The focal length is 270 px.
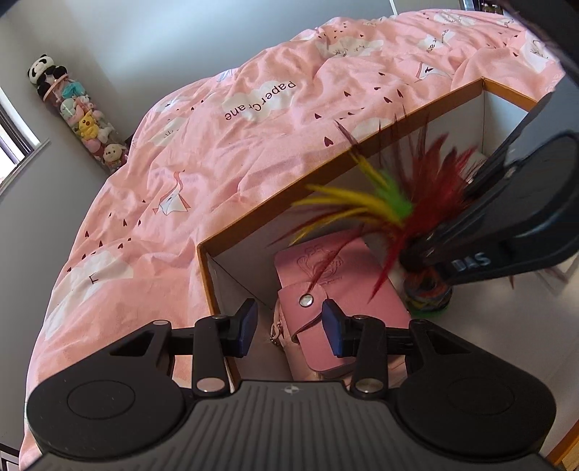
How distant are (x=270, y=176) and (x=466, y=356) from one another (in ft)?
1.005

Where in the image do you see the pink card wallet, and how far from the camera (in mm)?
(336,286), 174 mm

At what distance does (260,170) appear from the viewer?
0.338 meters

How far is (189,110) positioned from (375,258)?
31.27 inches

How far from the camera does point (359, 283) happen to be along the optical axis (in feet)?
0.561

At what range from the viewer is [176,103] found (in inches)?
34.64

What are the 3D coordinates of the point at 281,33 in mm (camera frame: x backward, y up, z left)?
(-1495, 1471, 65)

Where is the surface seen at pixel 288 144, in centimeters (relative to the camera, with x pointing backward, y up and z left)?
(-33.8, 12.6, 0.3)

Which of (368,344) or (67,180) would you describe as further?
(67,180)

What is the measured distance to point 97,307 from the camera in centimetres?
25.2

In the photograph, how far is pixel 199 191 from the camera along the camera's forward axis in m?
0.413

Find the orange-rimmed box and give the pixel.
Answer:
(362,152)

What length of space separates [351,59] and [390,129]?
488mm

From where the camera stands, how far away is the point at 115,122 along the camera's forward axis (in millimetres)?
1666

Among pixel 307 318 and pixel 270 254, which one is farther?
pixel 270 254

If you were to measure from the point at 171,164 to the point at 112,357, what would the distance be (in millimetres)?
530

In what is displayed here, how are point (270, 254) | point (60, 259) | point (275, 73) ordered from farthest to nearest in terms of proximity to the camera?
point (60, 259) → point (275, 73) → point (270, 254)

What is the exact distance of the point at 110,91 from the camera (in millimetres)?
1474

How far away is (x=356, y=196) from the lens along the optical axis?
168mm
